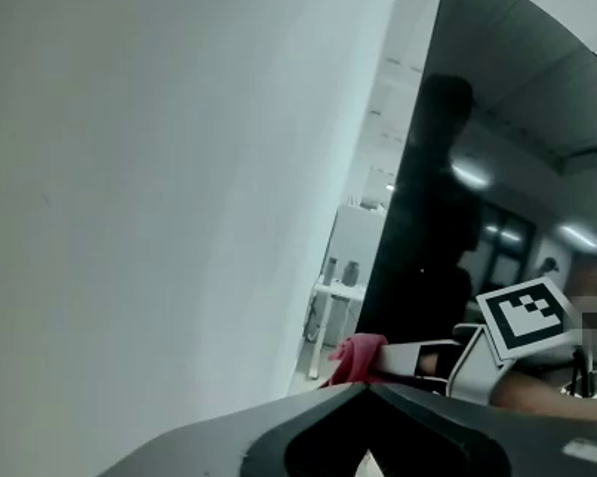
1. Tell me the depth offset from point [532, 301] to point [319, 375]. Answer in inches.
56.1 inches.
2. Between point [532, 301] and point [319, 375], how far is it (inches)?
68.6 inches.
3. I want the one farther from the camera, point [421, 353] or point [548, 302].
Point [421, 353].
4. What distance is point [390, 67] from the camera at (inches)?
68.9 inches.
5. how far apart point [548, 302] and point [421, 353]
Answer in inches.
4.3 inches.
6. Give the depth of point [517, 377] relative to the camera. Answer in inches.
3.2 inches.
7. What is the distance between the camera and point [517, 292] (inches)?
4.5 inches.
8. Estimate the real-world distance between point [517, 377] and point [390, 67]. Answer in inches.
97.9 inches.
